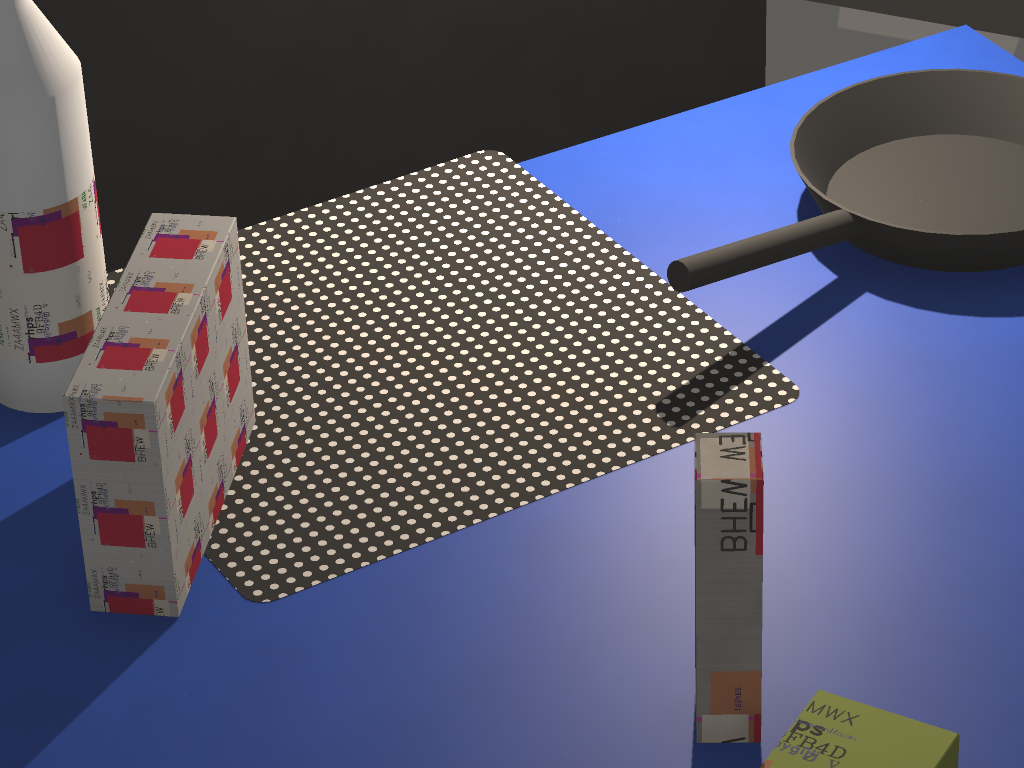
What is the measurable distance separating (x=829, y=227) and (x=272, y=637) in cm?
53.1

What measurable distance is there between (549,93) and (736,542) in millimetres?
1082

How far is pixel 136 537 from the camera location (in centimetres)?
195.1

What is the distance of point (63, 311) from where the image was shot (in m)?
2.13

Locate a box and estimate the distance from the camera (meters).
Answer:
[161,414], 1.911 meters

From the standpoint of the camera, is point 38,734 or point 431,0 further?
point 431,0

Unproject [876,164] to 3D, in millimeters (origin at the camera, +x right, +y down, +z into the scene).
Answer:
(268, -162, 2401)

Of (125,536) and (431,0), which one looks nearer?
(125,536)

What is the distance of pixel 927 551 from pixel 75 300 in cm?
57.8

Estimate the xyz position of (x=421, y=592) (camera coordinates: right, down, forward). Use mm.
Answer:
(-55, 128, 1995)

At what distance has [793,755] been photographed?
181.3cm

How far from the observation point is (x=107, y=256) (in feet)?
8.74

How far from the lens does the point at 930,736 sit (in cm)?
182.3

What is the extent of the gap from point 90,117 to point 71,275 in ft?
1.61

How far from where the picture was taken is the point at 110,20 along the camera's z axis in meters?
2.56

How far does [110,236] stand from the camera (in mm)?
2655

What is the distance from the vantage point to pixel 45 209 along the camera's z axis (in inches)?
82.23

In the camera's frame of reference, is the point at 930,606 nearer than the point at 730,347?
Yes
